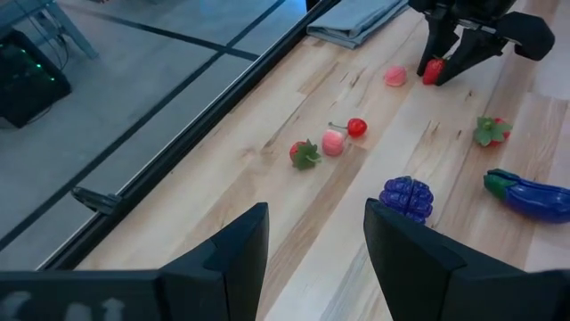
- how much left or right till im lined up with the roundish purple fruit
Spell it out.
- right by ten centimetres
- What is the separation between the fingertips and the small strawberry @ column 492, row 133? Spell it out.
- thirty centimetres
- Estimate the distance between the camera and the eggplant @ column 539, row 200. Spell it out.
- twenty-six centimetres
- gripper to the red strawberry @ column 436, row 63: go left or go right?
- right
